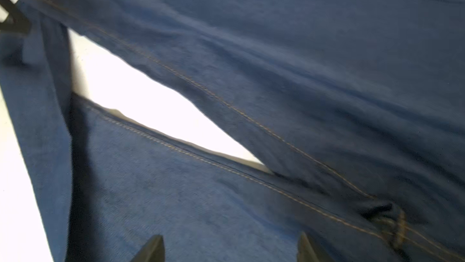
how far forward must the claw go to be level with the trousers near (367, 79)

Looking down the gripper's axis, the fingertips are behind the trousers near (367, 79) by 11.0 cm.

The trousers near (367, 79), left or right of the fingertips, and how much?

For the fingers to line up with the trousers near (367, 79), the hand should shift 11.4 cm right.

